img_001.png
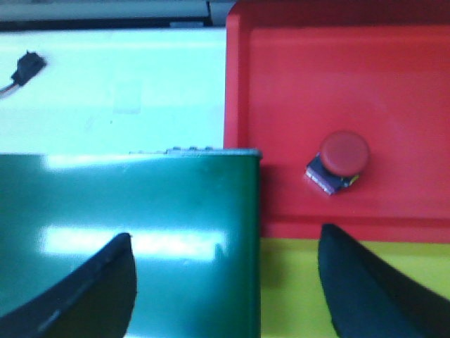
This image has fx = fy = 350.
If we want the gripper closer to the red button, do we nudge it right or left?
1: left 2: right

2: right

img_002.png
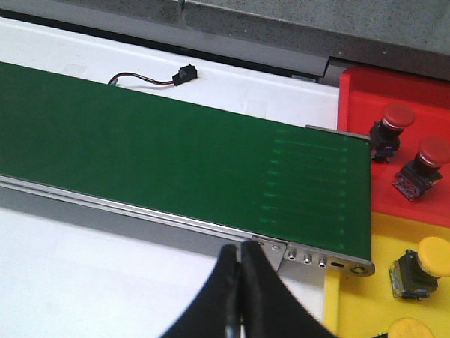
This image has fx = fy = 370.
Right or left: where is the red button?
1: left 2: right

2: right

